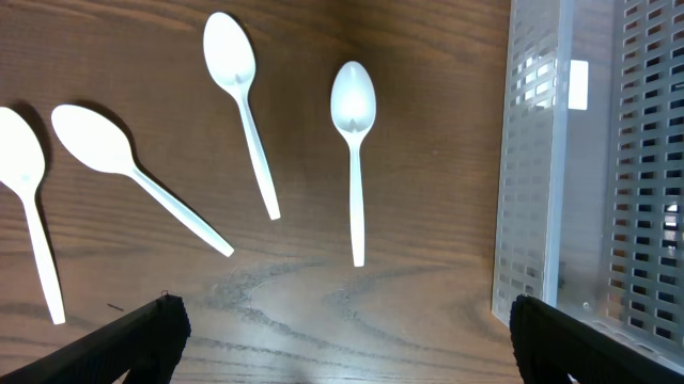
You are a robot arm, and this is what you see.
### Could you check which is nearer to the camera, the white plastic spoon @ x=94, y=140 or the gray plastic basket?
That's the white plastic spoon.

